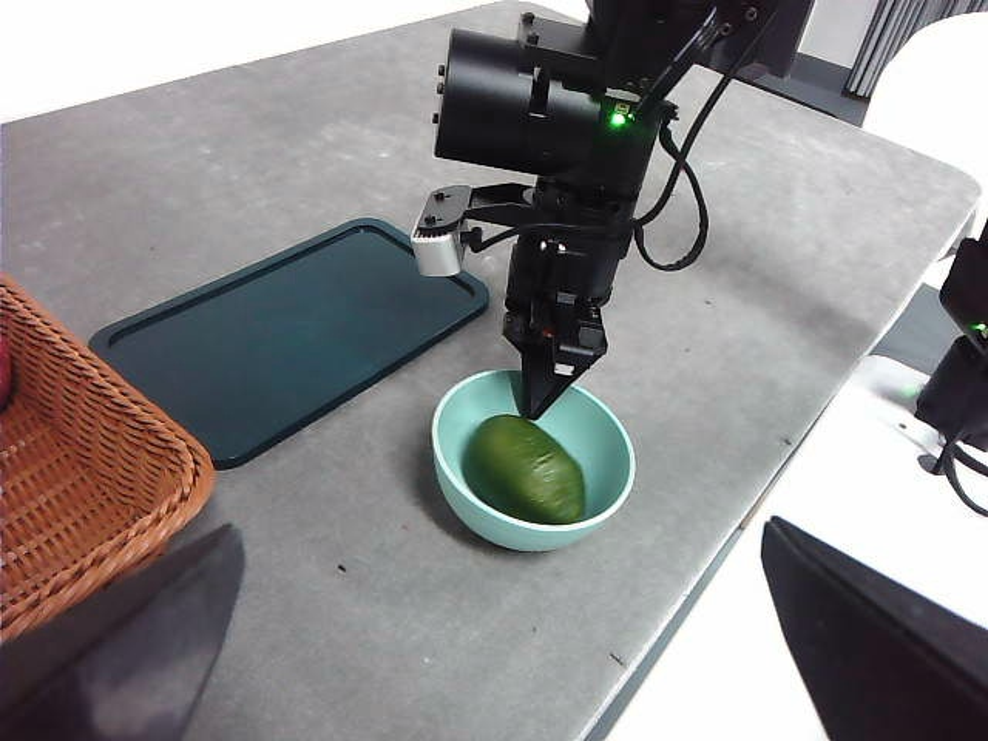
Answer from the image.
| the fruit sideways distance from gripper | right: 1.1 cm |
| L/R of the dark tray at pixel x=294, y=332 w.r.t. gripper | left |
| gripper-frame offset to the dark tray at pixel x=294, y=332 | left: 16.1 cm, down: 8.7 cm and forward: 40.1 cm |
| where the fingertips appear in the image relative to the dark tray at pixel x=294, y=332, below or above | below |
